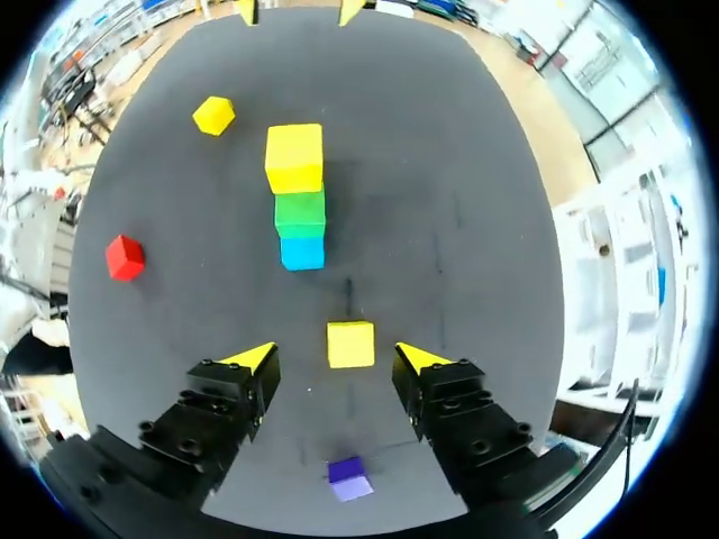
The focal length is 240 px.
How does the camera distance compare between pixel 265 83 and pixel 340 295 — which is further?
pixel 265 83

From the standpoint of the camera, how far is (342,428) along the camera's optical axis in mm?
167

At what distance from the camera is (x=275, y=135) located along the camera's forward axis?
0.370ft

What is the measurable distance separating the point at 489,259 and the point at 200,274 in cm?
27.4

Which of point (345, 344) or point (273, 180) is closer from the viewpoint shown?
point (273, 180)

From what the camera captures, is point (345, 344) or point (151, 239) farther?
point (151, 239)

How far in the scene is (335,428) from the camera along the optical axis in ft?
0.55

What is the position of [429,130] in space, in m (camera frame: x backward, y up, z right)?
(-0.233, 0.153, 0.098)

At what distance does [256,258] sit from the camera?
0.616 feet

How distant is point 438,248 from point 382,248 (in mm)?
54

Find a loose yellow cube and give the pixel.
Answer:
[351,345]

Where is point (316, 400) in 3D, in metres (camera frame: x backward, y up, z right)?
(-0.171, -0.113, -0.023)

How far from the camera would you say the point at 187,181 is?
194 mm

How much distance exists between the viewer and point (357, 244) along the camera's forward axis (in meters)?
0.20

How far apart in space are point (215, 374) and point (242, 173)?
192 mm

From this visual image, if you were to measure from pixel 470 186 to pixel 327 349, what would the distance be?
0.712 feet

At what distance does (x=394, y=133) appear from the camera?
227 mm

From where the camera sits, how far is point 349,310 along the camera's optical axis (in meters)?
0.19
